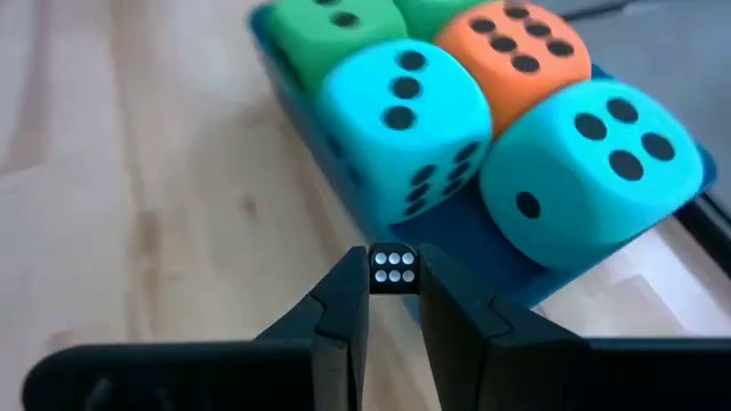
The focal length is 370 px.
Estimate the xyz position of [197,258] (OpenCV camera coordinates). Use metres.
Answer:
(-0.106, 0.035, 0.234)

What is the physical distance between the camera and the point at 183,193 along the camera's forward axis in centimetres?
25.8

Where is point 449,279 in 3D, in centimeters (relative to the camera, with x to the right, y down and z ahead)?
(1.9, 1.7, 8.1)

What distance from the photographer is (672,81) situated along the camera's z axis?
1.56m

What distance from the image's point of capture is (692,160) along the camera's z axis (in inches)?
7.18

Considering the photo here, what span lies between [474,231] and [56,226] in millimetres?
275

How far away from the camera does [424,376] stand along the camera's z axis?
0.20 meters

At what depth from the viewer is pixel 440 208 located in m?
0.25

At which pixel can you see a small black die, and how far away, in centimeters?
(394, 266), 10.0 centimeters

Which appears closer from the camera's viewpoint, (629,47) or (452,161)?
(452,161)

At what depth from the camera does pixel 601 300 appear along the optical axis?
0.23 meters

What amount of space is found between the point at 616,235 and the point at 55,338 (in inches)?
11.87

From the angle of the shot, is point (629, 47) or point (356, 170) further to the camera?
point (629, 47)

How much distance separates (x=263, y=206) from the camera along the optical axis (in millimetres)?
255

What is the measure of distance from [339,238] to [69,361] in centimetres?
21.1

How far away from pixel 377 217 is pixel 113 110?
0.25 metres

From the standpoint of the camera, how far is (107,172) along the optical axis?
26.4cm

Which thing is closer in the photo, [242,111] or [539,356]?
[539,356]
